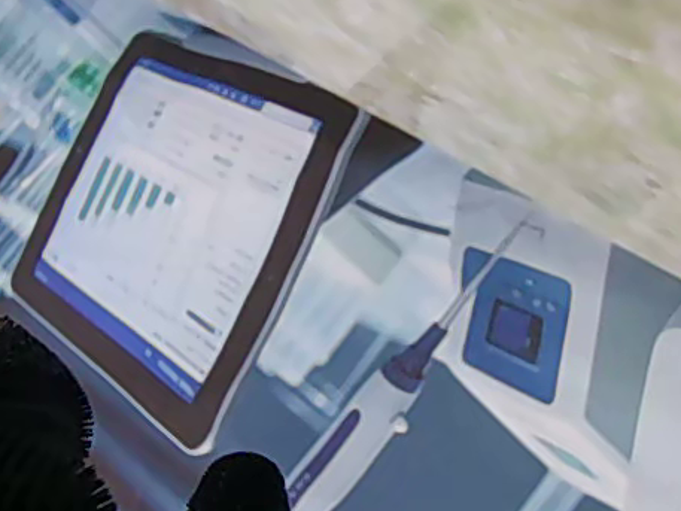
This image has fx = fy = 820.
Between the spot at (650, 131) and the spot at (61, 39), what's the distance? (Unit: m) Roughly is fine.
0.89 meters
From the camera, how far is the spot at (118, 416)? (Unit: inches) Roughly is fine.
31 inches
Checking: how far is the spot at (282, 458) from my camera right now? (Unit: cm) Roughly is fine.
68 centimeters
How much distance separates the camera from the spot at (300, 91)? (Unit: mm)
871 millimeters
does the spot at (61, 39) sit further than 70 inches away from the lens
Nope
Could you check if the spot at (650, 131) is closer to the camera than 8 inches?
Nope
